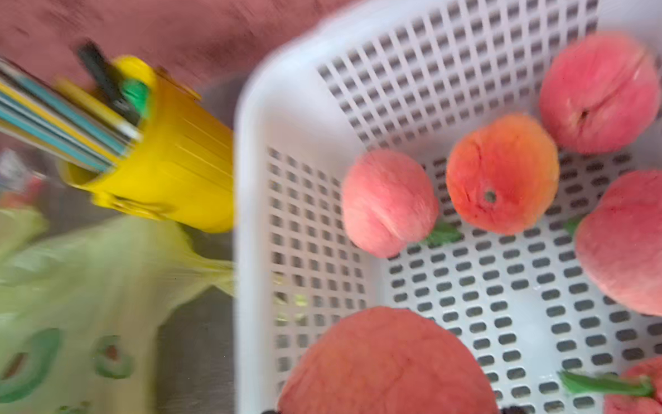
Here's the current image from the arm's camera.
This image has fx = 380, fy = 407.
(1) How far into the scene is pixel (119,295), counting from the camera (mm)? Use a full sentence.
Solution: The estimated depth of pixel (119,295) from the camera is 362 mm.
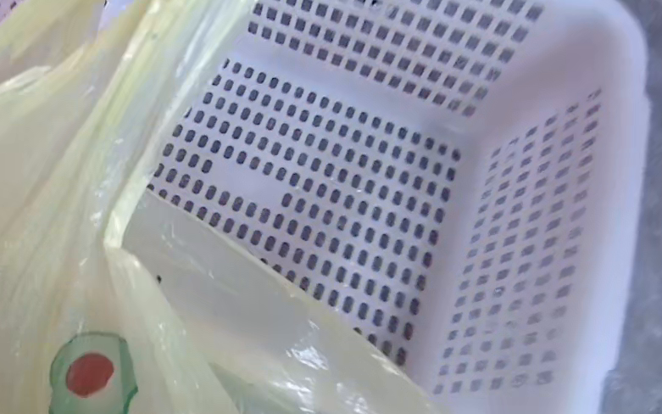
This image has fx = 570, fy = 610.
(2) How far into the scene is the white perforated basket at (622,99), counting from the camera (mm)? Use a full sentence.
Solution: The estimated depth of the white perforated basket at (622,99) from the camera is 347 mm.
